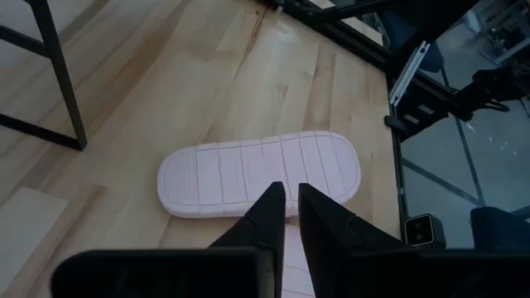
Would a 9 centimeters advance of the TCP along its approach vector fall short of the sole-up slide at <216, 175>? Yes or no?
yes
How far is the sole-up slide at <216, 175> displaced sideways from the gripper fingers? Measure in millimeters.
For the sole-up slide at <216, 175>: 65 millimeters left.
